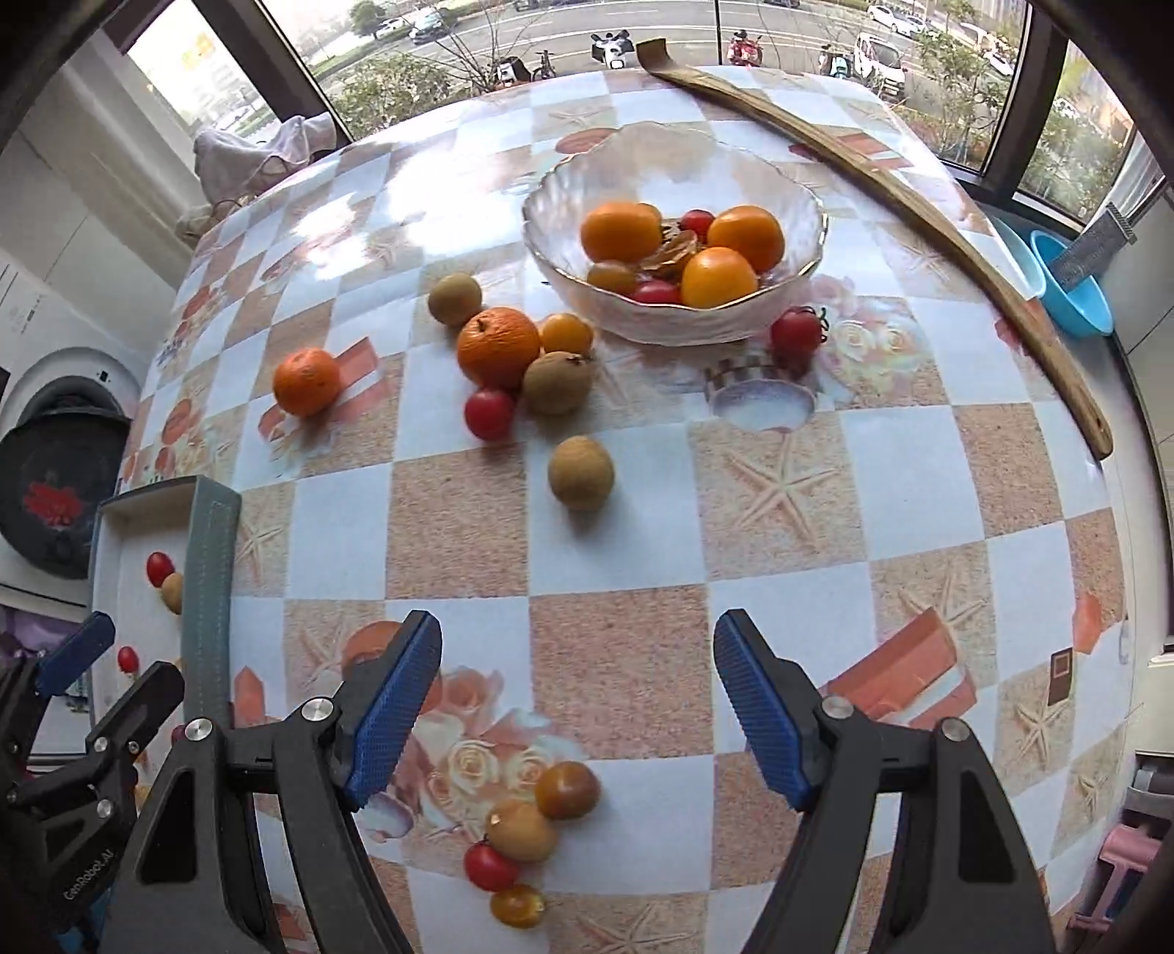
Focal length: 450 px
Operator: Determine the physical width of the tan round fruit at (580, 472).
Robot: approximately 2.4 centimetres
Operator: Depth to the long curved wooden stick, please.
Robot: approximately 17.5 centimetres
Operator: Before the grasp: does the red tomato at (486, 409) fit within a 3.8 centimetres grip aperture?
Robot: yes
